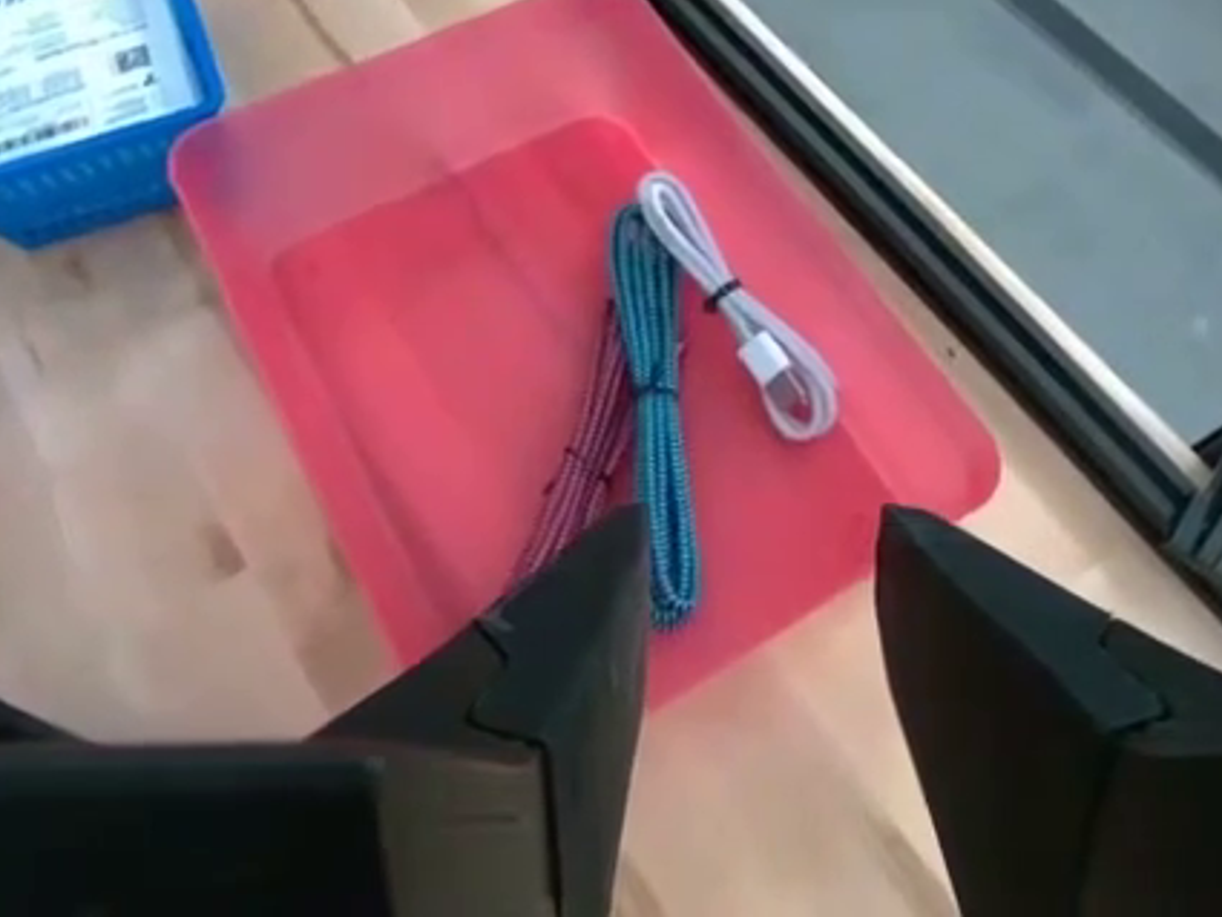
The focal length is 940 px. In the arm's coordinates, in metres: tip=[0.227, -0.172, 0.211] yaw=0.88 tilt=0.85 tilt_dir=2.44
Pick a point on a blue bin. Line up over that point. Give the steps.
Blue bin: at (41, 199)
Going straight down, the gripper lands at: (714, 770)
Error right in the image ≈ -0.256 m
Error up in the image ≈ 0.195 m
Image right, in the arm's axes = (cos(yaw), sin(yaw)) = (cos(0.88), sin(0.88)) = (0.637, 0.771)
Image up, in the arm's axes = (-sin(yaw), cos(yaw)) = (-0.771, 0.637)
Move = error right × image right + error up × image up = -0.256 × (0.637, 0.771) + 0.195 × (-0.771, 0.637) = (-0.313, -0.073) m
Target = tip + move = (0.227, -0.172) + (-0.313, -0.073) = (-0.086, -0.245) m
Distance to move = √((-0.313)² + (-0.073)²) = 0.321 m
Lined up before moving (within 0.02 m)? 0.321 ≥ 0.02, so no
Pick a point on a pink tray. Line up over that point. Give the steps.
Pink tray: at (403, 194)
Going straight down, the gripper lands at: (714, 770)
Error right in the image ≈ -0.131 m
Error up in the image ≈ 0.226 m
Image right, in the arm's axes = (cos(yaw), sin(yaw)) = (cos(0.88), sin(0.88)) = (0.637, 0.771)
Image up, in the arm's axes = (-sin(yaw), cos(yaw)) = (-0.771, 0.637)
Move = error right × image right + error up × image up = -0.131 × (0.637, 0.771) + 0.226 × (-0.771, 0.637) = (-0.258, 0.043) m
Target = tip + move = (0.227, -0.172) + (-0.258, 0.043) = (-0.031, -0.129) m
Distance to move = √((-0.258)² + 0.043²) = 0.262 m
Lined up before moving (within 0.02 m)? 0.262 ≥ 0.02, so no
